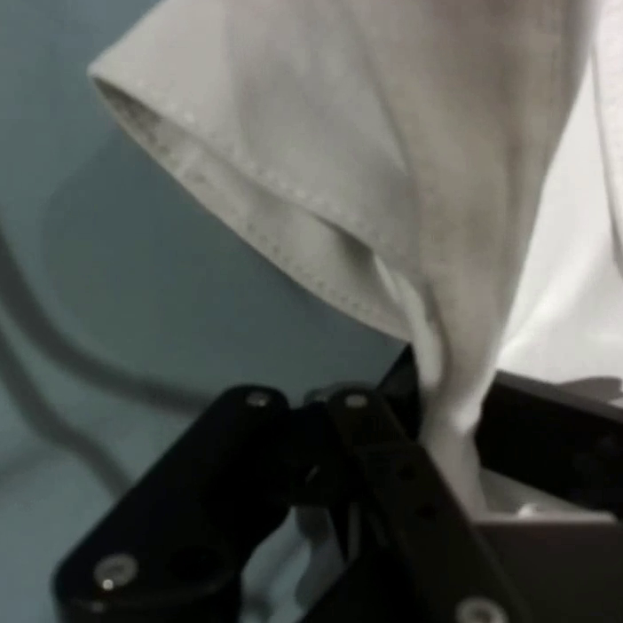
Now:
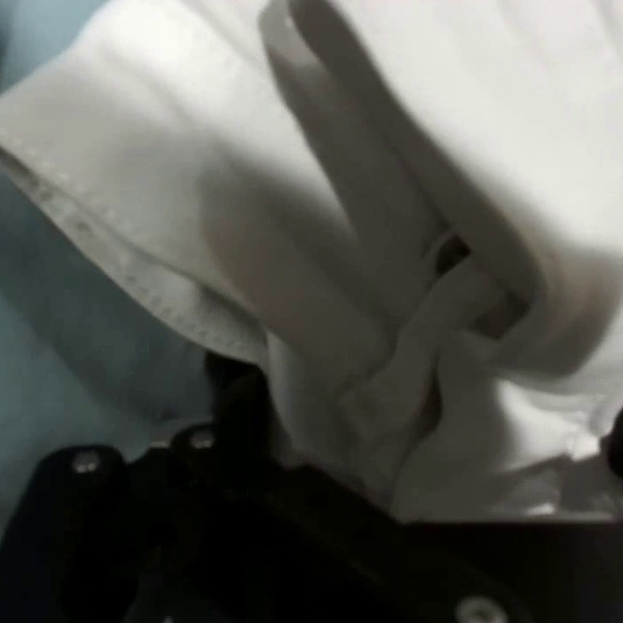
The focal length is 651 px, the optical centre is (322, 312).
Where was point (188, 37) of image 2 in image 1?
out of view
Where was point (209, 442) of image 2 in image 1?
on the gripper
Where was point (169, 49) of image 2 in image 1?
out of view
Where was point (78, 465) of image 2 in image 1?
on the gripper
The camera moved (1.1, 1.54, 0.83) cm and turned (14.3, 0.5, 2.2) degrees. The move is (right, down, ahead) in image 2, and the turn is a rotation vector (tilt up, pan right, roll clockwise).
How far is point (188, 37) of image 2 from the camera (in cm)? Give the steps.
Match in image 1: out of view, so can't triangulate
Depth ≈ 14.2 cm
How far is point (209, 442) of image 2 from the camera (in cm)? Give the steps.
Match in image 1: it moves with the camera, so can't triangulate
Depth ≈ 11.4 cm
